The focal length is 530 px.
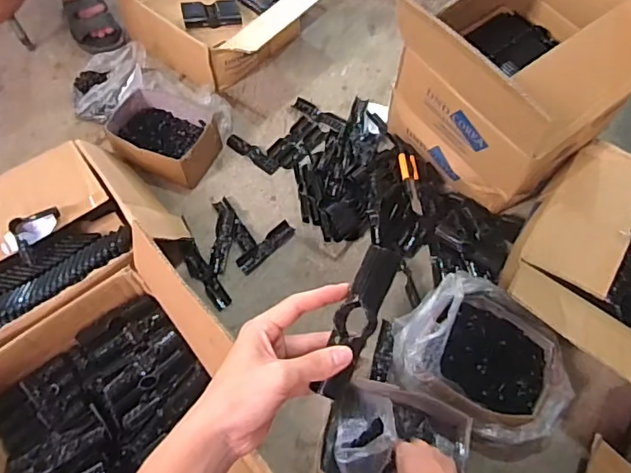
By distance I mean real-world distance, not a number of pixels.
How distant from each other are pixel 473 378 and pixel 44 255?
0.751 meters

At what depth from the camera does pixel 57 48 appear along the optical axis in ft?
4.127

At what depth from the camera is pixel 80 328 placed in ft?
2.875

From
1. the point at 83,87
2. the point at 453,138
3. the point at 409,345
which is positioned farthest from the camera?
the point at 83,87

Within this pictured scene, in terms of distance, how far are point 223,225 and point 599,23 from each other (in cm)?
71.8

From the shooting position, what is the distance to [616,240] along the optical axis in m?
0.891

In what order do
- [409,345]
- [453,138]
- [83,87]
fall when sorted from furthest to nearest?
[83,87]
[453,138]
[409,345]

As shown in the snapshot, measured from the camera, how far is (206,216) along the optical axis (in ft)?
3.474

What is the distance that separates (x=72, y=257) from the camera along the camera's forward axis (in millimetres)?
933

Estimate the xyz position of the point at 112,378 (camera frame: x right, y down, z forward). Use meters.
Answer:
(-0.306, 0.212, 0.809)

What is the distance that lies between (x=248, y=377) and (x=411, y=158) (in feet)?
2.504

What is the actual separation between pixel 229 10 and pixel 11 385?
88.3cm

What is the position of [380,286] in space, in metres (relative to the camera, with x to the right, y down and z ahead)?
(0.055, 0.041, 0.460)

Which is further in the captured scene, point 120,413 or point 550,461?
point 550,461

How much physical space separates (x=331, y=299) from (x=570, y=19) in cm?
77.0

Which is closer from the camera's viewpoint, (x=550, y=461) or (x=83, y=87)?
(x=550, y=461)

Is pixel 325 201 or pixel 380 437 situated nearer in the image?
pixel 380 437

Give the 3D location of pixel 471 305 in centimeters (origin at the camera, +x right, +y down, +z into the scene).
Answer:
(25.6, 11.1, 89.2)

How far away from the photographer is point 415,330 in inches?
33.94

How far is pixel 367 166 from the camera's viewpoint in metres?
1.072

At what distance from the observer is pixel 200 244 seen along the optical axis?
1.017m

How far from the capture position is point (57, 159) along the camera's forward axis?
0.949 m

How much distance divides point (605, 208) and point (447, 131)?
0.971 ft
